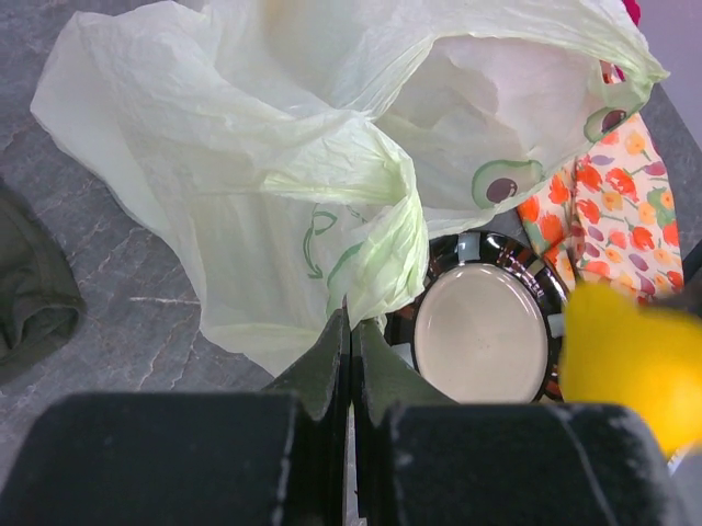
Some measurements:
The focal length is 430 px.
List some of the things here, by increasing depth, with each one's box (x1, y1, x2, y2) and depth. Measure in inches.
- yellow object: [559, 284, 702, 457]; 6.9 in
- dark green cloth: [0, 184, 83, 364]; 11.5 in
- round black-rimmed bowl: [385, 231, 567, 401]; 16.7 in
- orange floral cloth: [518, 114, 682, 302]; 19.8 in

